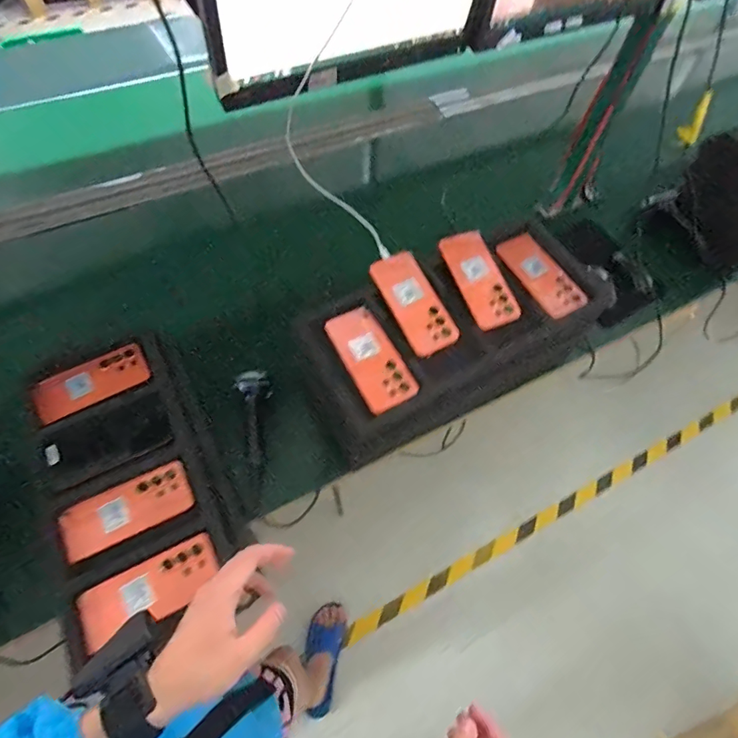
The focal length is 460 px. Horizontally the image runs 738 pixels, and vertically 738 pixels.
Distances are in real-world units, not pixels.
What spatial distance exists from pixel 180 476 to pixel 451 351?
0.483 m

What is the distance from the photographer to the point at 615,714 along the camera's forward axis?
1345mm

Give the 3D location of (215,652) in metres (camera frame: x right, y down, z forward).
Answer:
(-0.128, 0.236, 0.387)

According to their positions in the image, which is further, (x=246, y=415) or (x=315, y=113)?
(x=315, y=113)

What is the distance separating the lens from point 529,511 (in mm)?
1554

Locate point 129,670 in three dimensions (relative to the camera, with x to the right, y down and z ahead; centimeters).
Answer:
(-19.9, 25.0, 38.6)

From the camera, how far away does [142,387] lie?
0.780 m

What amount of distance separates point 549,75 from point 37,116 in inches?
65.09

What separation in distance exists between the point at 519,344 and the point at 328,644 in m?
1.021

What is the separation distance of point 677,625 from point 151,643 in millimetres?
1599

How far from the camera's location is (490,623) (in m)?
1.433

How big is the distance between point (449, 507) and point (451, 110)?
4.210ft

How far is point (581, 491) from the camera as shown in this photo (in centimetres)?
162.8

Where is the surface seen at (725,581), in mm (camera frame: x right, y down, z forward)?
(1095, 651, 1413)

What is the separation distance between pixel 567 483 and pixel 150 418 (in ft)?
4.466

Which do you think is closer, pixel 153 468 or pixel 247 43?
pixel 247 43

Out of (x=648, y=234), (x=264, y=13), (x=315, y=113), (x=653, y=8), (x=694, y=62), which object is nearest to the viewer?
(x=264, y=13)

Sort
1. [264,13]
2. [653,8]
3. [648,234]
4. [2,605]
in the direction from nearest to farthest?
[264,13]
[2,605]
[653,8]
[648,234]

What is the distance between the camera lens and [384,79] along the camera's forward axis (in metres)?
1.340

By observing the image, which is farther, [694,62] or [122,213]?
[122,213]

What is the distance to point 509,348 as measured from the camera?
0.772 m

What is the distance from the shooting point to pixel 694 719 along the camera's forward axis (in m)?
1.309

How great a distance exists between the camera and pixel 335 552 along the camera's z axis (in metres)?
1.523
